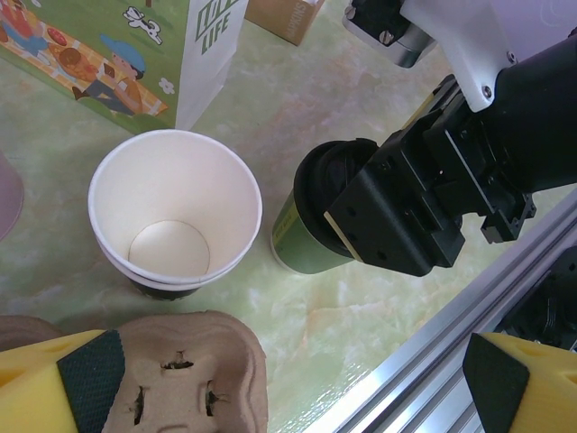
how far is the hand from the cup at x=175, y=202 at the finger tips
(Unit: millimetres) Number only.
192

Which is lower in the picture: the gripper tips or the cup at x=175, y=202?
the gripper tips

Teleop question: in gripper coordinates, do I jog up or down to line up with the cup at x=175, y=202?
down

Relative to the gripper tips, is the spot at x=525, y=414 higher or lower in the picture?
lower

